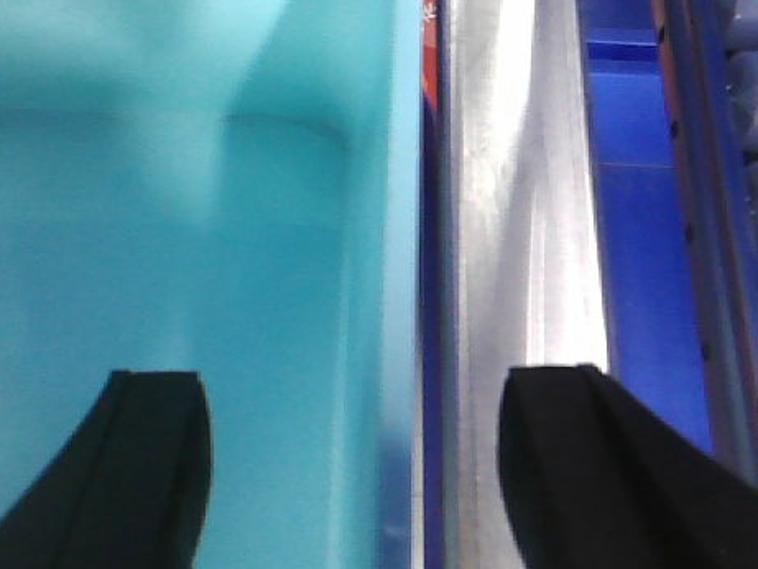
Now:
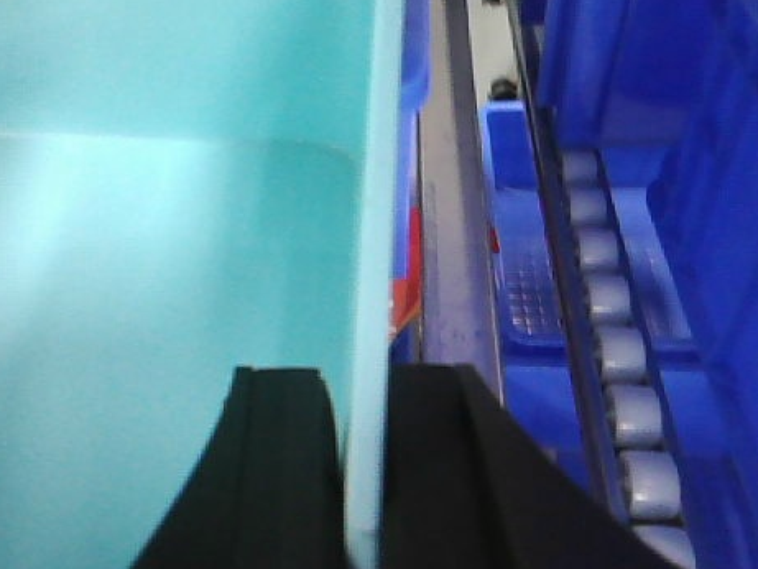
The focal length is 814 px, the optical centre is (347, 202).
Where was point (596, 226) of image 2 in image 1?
out of view
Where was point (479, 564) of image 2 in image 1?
on the gripper
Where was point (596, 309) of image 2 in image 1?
[742, 18]
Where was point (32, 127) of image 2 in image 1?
out of view
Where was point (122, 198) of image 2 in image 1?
out of view
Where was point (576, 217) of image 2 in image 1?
out of view
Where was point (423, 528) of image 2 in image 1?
on the gripper
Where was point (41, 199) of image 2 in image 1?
out of view
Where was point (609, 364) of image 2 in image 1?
out of view
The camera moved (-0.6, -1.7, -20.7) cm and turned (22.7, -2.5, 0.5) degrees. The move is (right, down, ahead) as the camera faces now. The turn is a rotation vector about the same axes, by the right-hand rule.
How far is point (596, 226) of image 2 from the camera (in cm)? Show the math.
In image 1: out of view, so can't triangulate
Estimated depth ≈ 50.6 cm
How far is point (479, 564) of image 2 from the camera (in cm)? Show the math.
In image 1: it moves with the camera, so can't triangulate
Estimated depth ≈ 7.8 cm
